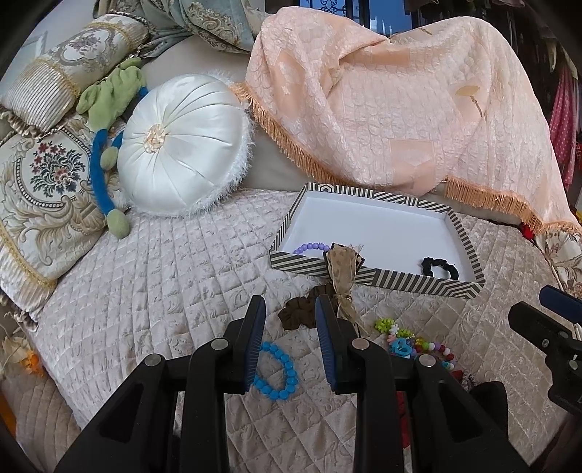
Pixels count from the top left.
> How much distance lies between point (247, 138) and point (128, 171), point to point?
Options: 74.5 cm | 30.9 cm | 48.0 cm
30.9 cm
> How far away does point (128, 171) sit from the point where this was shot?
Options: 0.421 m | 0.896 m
0.421 m
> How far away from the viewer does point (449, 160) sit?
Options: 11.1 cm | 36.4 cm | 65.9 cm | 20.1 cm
36.4 cm
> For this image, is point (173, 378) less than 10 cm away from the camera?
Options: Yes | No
Yes
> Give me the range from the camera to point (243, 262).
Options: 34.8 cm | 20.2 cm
34.8 cm
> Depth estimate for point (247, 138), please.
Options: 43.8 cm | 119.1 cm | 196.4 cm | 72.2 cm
43.8 cm
